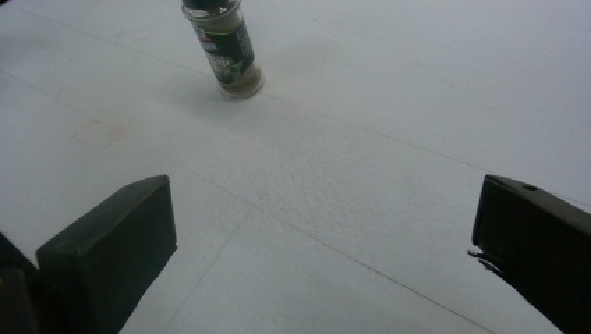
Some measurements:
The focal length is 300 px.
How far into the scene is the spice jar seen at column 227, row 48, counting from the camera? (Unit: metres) Around 0.223 metres
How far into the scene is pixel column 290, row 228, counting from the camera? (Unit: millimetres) Around 193 millimetres
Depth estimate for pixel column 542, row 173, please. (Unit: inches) Around 7.4 inches
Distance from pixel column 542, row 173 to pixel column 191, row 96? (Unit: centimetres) Around 27.5 centimetres
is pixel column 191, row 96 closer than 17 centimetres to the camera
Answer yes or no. No
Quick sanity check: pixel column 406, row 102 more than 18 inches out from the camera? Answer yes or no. No
